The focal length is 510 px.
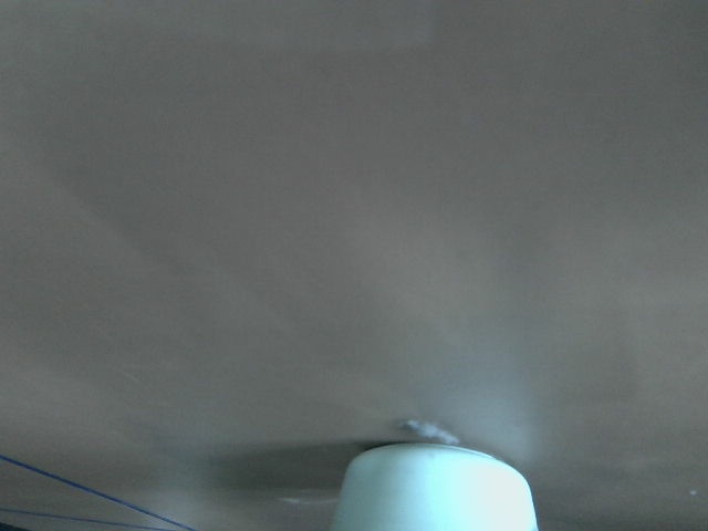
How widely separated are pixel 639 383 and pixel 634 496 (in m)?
0.087

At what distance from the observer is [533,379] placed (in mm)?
109

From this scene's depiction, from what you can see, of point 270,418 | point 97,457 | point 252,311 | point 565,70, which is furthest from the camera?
point 97,457

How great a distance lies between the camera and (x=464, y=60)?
53 mm

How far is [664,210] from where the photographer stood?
0.065 m

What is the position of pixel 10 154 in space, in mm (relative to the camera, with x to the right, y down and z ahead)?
(-50, -17, 74)

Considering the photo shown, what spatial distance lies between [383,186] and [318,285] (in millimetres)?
28

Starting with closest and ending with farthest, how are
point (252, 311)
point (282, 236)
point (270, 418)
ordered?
point (282, 236) → point (252, 311) → point (270, 418)

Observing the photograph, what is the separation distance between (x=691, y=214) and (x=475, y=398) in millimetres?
69

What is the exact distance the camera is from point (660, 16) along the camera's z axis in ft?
0.153

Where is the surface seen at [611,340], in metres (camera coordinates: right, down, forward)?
(0.046, 0.013, 0.092)

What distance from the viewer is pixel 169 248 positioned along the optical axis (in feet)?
0.290

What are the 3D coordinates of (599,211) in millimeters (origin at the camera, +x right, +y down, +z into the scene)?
(32, -7, 67)

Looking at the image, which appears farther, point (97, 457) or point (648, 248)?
point (97, 457)

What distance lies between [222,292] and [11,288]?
49mm

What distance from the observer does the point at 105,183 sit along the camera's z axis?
0.252ft

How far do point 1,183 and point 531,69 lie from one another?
0.079 m

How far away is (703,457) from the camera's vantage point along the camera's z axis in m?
0.130

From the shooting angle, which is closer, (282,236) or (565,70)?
(565,70)

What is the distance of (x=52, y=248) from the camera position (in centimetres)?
9.4

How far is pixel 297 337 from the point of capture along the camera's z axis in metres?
0.109

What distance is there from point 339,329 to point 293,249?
0.084 ft

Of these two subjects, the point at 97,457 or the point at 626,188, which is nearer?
the point at 626,188
